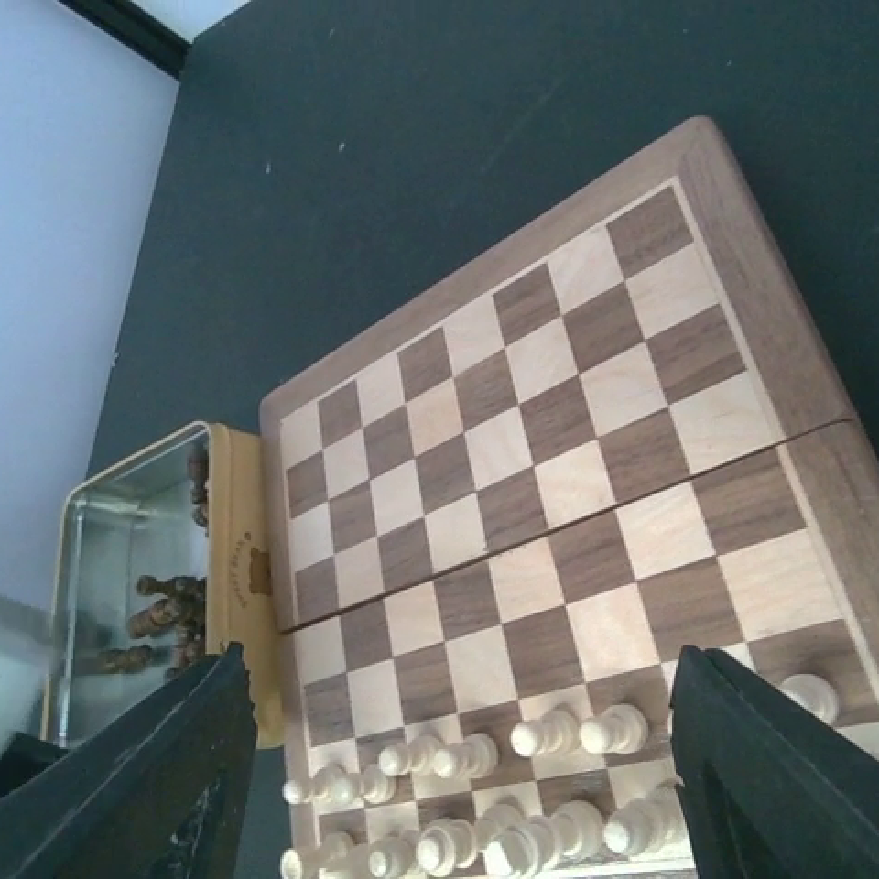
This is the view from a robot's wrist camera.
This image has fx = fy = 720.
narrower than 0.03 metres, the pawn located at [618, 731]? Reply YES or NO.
YES
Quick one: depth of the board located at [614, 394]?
about 0.284 metres
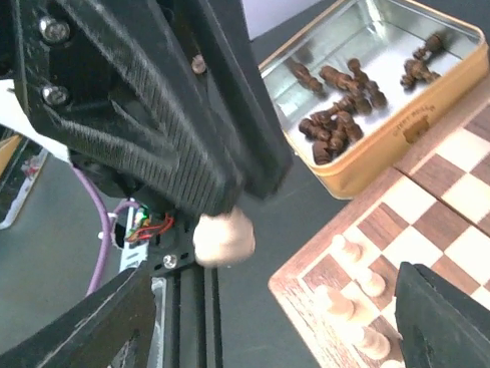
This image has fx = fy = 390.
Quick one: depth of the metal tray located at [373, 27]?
about 0.472 metres
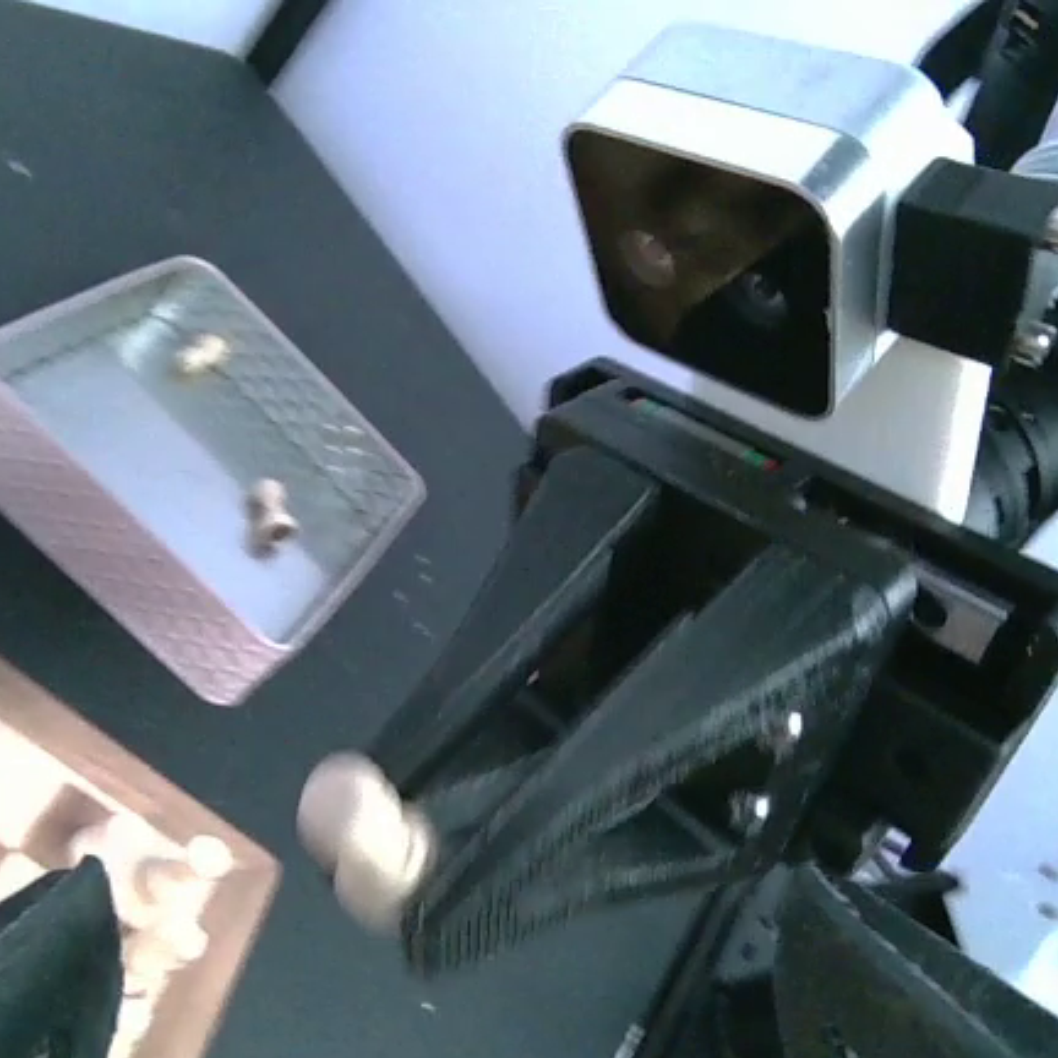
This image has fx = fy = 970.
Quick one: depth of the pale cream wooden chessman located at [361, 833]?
about 0.122 metres
